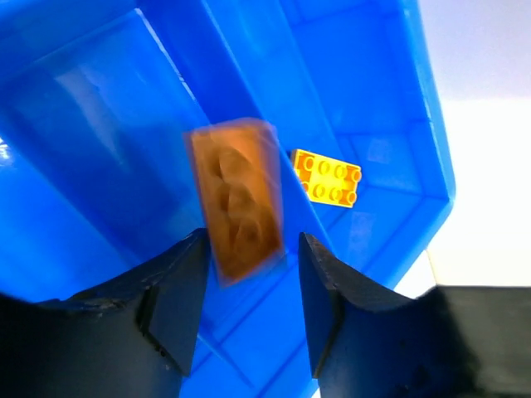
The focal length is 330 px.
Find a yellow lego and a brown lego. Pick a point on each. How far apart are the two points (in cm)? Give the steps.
Yellow lego: at (328, 180), depth ≈ 22.8 cm
Brown lego: at (235, 155), depth ≈ 12.6 cm
Offset in the image plane ≈ 5.6 cm
Depth offset = 22.8 - 12.6 = 10.2 cm
Distance = √(offset in the image plane² + depth offset²) = √(5.6² + 10.2²) = 11.6 cm
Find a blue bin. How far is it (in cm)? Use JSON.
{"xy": [105, 80], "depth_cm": 15.6}
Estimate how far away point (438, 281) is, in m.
0.388
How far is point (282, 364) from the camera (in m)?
0.175
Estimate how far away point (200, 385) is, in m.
0.190
